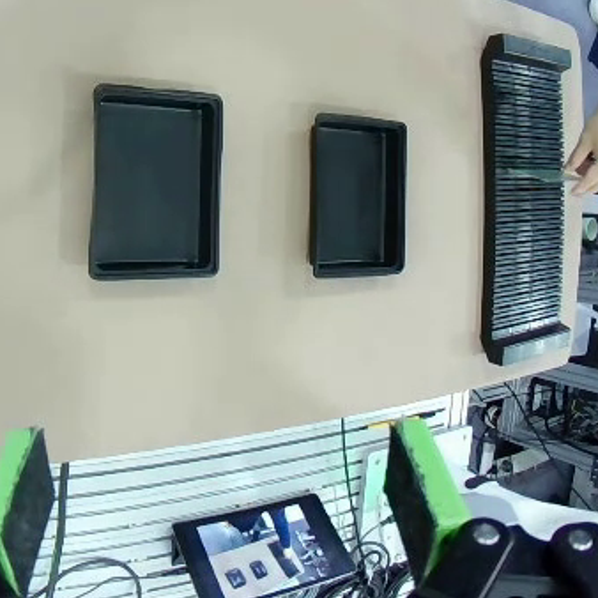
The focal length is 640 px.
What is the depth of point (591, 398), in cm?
192.7
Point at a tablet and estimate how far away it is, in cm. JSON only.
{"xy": [246, 556], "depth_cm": 82.9}
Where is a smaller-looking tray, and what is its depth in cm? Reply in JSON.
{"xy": [356, 232], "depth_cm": 77.3}
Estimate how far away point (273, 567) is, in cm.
82.4
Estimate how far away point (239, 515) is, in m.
0.885
